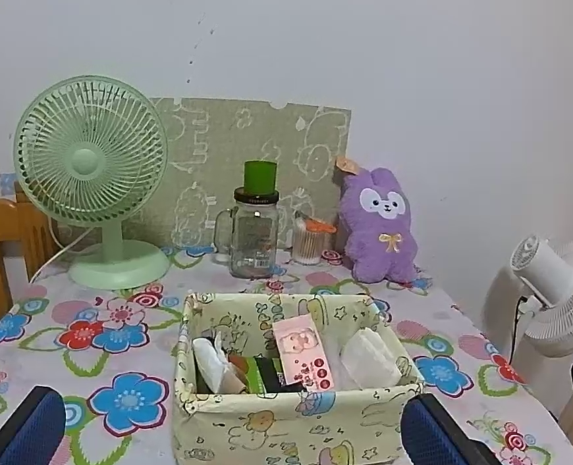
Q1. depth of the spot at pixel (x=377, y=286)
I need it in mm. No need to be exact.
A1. That's 686 millimetres.

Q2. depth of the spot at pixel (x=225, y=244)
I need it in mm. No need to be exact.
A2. That's 728 millimetres.

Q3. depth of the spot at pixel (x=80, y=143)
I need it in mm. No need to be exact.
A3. That's 459 millimetres.

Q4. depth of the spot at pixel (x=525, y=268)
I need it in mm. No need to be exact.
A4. That's 759 millimetres.

